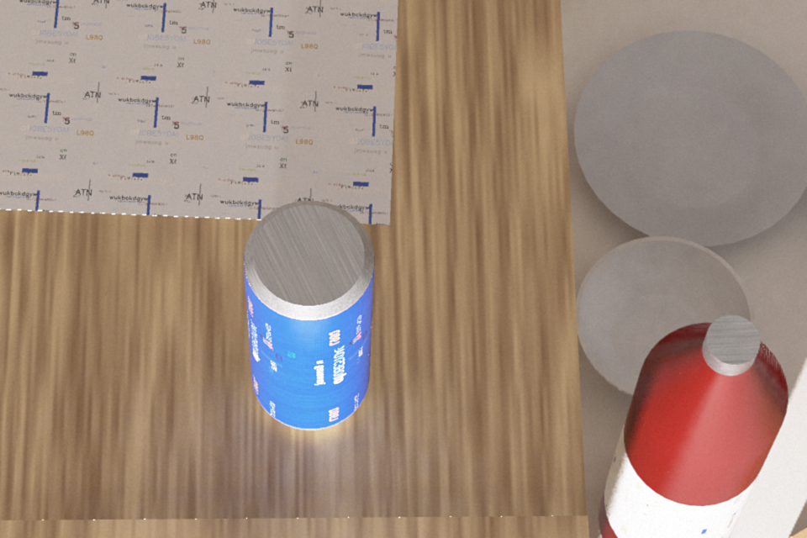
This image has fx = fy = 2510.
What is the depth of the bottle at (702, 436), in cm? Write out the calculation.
Real span ≈ 8.7 cm
Opposite edges: (627, 413), (767, 456)
Span in pixels = √((767 - 627)² + (456 - 413)²) = 146 px
Distance from the camera = focal length × real span / span in pixels = 2510 × 8.7 / 146 = 149.6 cm
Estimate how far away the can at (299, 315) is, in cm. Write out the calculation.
Real span ≈ 5.2 cm
Opposite edges: (247, 315), (371, 315)
Span in pixels = 371 - 247 = 124 px
Distance from the camera = focal length × real span / span in pixels = 2510 × 5.2 / 124 = 105.3 cm
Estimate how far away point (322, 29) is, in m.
1.21
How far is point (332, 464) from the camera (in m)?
1.12
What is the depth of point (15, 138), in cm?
118.1
